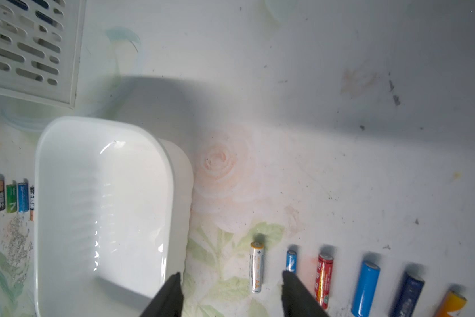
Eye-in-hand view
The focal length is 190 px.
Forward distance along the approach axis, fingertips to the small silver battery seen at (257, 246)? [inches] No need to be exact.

3 inches

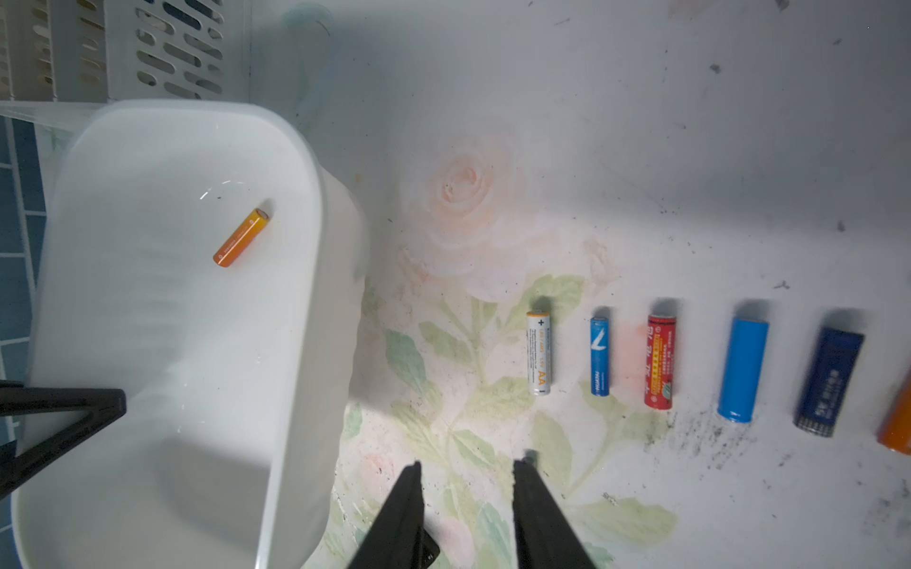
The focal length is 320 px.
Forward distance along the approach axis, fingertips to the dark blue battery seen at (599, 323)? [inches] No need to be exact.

4 inches

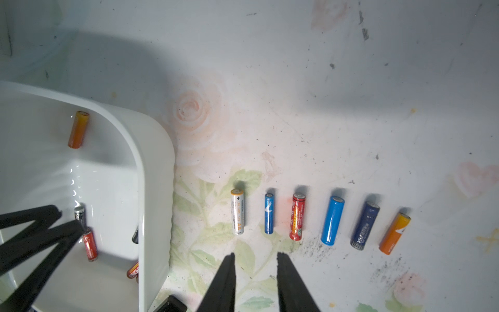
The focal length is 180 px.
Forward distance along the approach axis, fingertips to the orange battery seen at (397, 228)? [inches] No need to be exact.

3 inches

